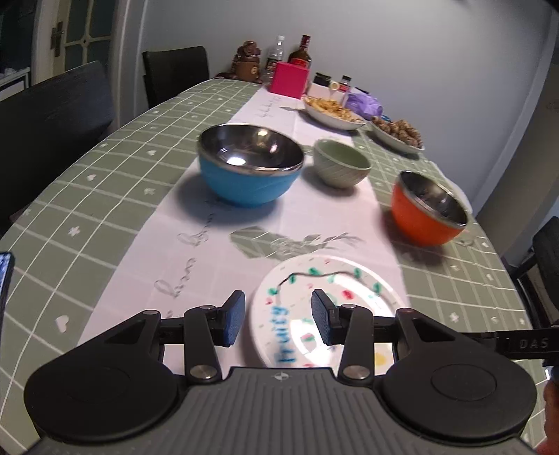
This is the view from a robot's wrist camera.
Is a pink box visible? yes
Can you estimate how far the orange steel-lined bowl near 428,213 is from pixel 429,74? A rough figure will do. roughly 1.08 metres
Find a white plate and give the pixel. 297,280
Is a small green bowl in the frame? yes
